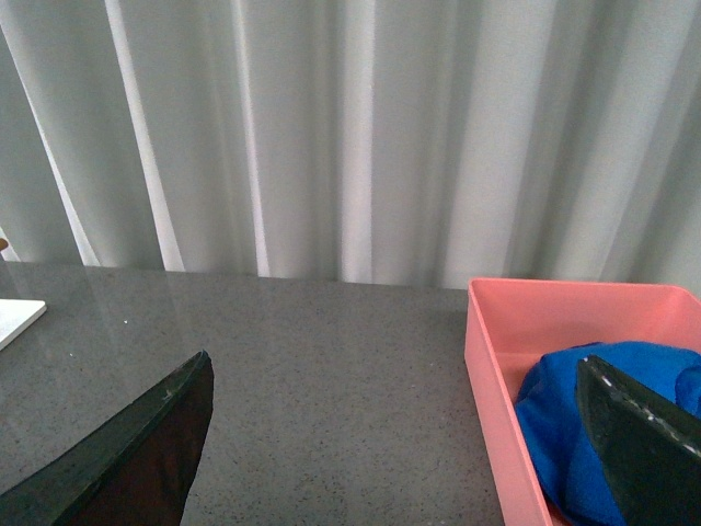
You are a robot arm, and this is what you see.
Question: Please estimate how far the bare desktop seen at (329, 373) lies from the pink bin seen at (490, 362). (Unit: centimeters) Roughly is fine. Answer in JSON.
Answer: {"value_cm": 21}

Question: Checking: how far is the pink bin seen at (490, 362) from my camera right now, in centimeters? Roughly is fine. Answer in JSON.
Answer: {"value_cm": 38}

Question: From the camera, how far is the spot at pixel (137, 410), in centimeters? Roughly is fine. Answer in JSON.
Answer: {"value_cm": 8}

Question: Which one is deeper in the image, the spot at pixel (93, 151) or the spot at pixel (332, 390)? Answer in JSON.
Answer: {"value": "spot at pixel (93, 151)"}

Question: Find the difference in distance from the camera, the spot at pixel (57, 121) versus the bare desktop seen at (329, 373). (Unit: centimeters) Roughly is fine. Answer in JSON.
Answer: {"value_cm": 10}

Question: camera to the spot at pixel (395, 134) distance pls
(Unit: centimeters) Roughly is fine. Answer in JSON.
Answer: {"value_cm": 58}

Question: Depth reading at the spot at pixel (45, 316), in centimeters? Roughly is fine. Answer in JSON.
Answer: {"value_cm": 62}

